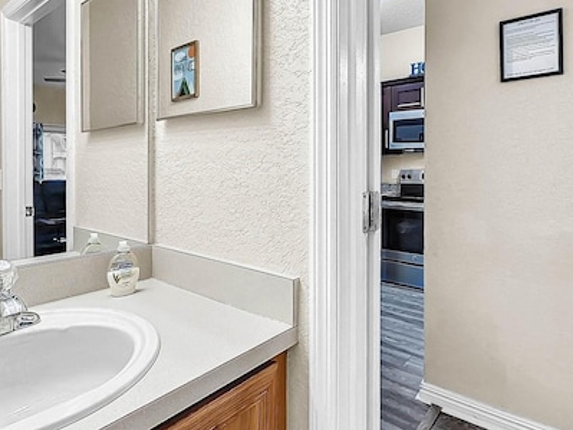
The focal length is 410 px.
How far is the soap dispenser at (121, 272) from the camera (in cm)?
111.6
